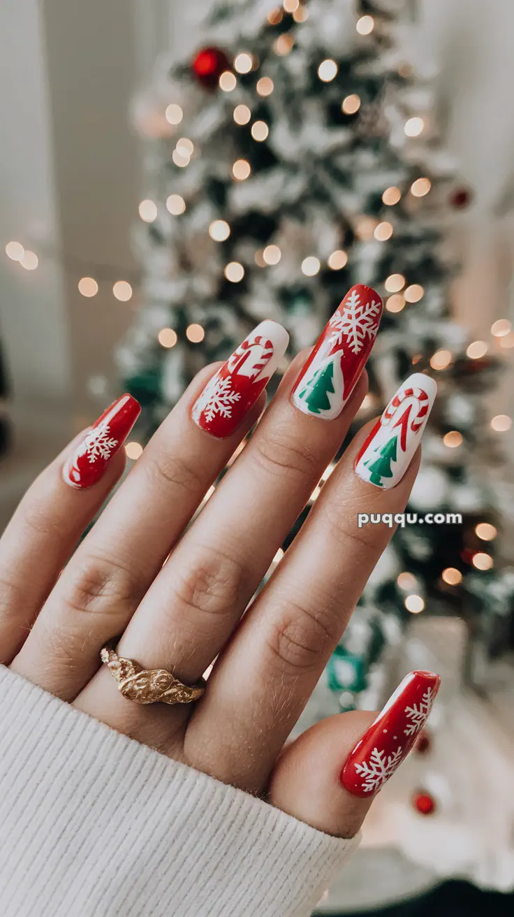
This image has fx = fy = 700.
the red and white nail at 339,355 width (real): 1.0 centimetres
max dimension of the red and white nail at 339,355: 2.7 centimetres
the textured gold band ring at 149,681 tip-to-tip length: 1.8 centimetres
